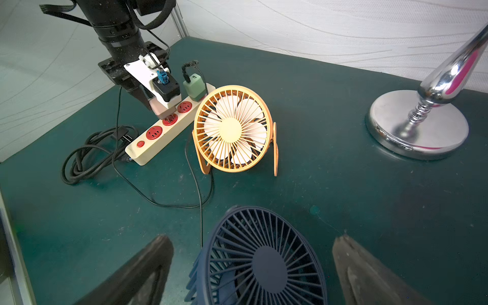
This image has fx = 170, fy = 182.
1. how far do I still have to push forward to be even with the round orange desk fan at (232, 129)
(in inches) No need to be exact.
8 in
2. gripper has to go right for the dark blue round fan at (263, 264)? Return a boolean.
true
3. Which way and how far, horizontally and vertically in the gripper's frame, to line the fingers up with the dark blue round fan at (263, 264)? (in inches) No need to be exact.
1 in right and 3 in down
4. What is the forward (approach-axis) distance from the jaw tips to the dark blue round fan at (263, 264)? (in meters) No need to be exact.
0.04 m
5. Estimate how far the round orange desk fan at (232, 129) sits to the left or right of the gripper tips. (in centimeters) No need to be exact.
3 cm left
